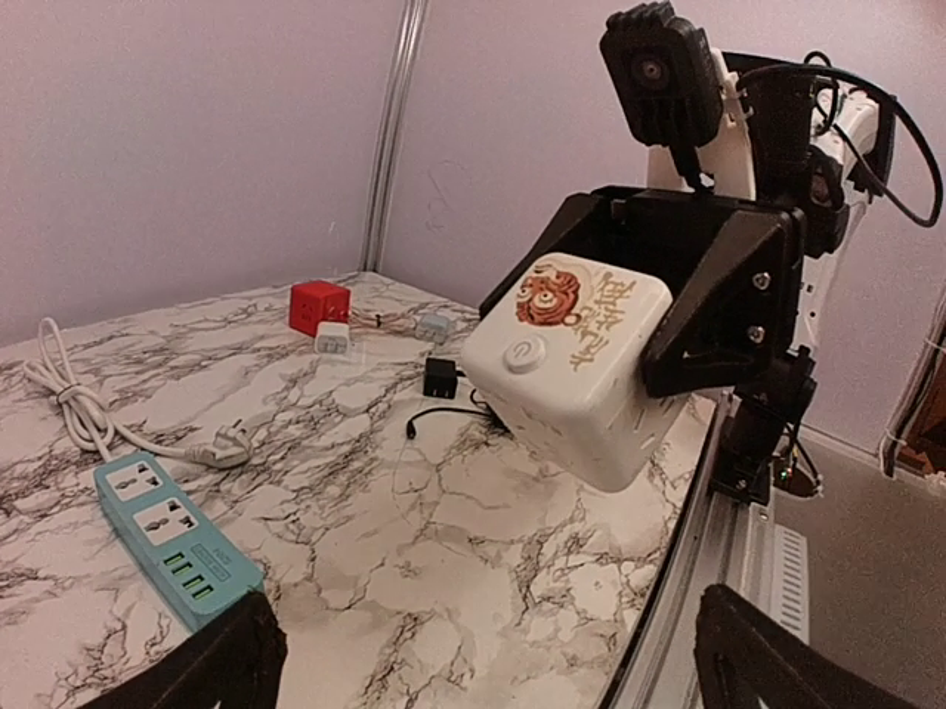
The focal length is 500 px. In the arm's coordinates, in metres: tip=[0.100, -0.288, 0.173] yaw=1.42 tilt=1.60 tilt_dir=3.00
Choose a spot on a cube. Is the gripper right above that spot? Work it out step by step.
Cube: at (591, 370)
Where the gripper would land: below the image
Offset right in the image ≈ 0.024 m
Offset up in the image ≈ 0.062 m
Image right, in the arm's axes = (cos(yaw), sin(yaw)) = (cos(1.42), sin(1.42)) = (0.150, 0.989)
Image up, in the arm's axes = (-sin(yaw), cos(yaw)) = (-0.989, 0.150)
Move = offset right × image right + offset up × image up = 0.024 × (0.150, 0.989) + 0.062 × (-0.989, 0.150) = (-0.058, 0.033) m
Target = tip + move = (0.100, -0.288) + (-0.058, 0.033) = (0.042, -0.255) m
Distance to move = √((-0.058)² + 0.033²) = 0.067 m
Lined up (within 0.02 m)? 0.067 ≥ 0.02, so no
